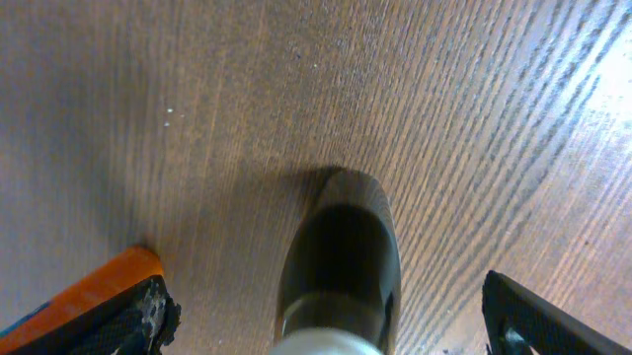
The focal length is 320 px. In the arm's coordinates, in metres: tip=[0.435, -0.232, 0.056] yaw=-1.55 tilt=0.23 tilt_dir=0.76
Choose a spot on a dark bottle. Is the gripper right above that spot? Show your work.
Dark bottle: at (341, 279)
Spot straight below the gripper: (333, 217)
Offset right in the image ≈ 0.009 m
Offset up in the image ≈ 0.017 m, ignoring height (the point only appears below the landing spot because of the viewpoint)
Image right, in the arm's axes = (cos(yaw), sin(yaw)) = (cos(-1.55), sin(-1.55)) = (0.021, -1.000)
Image up, in the arm's axes = (-sin(yaw), cos(yaw)) = (1.000, 0.021)
Move = offset right * image right + offset up * image up = 0.009 * (0.021, -1.000) + 0.017 * (1.000, 0.021) = (0.017, -0.009) m
Target = tip + move = (0.435, -0.232) + (0.017, -0.009) = (0.452, -0.241) m
Length of the move = sqrt(0.017^2 + (-0.009)^2) = 0.019 m
Lined up (within 0.02 m)? 0.019 < 0.02, so yes
